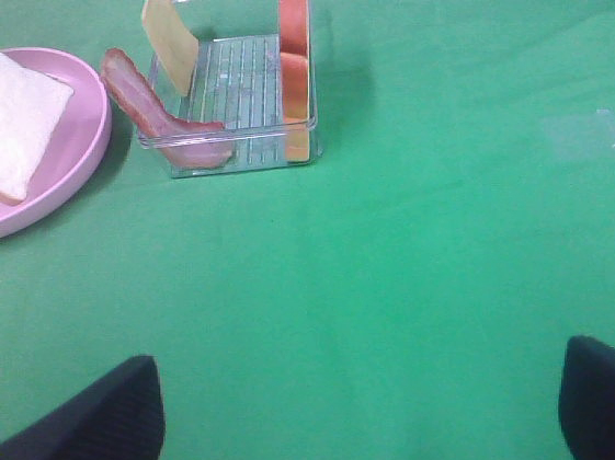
Reading the objects left to right like words in a sentence, does the bread slice at (33, 99) come after or before the bacon strip at (129, 90)?
A: after
B: before

B: before

If the image were flipped only top to bottom, which side of the bacon strip at (129, 90) would the bread slice at (33, 99) be on, left or right?
A: left
B: right

A: left

To move the plate at (79, 141) farther from the frame's centre, would a right or left pan of the camera help?
A: right
B: left

A: right

If the robot turns its camera a little to the right, does the plate at (79, 141) move toward the middle of the view?
A: no
B: yes

A: no

